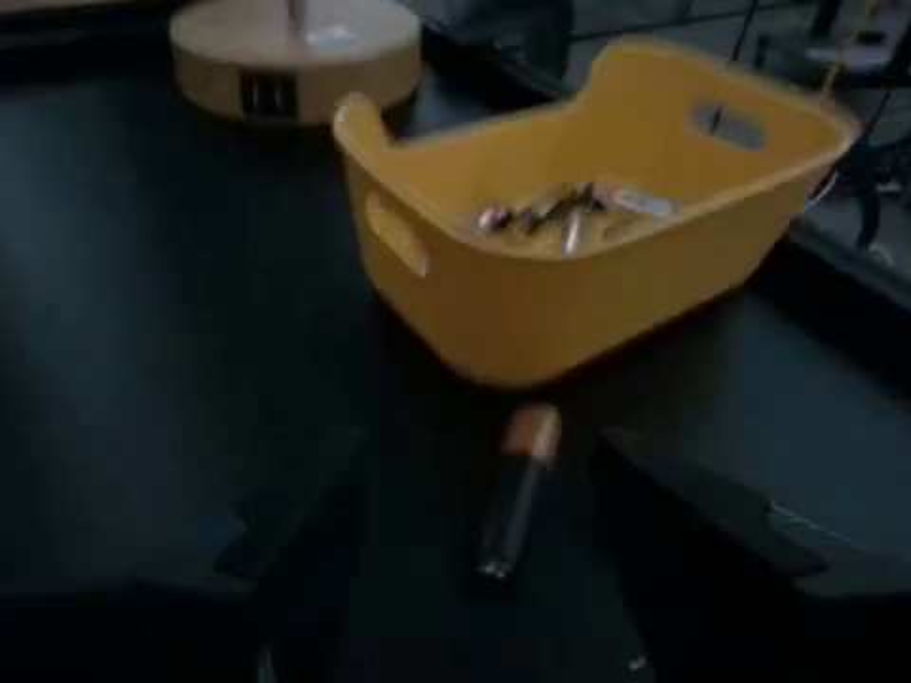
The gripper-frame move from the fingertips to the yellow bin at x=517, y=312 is 0.6 in to the right, 0.3 in up and 2.2 in forward.
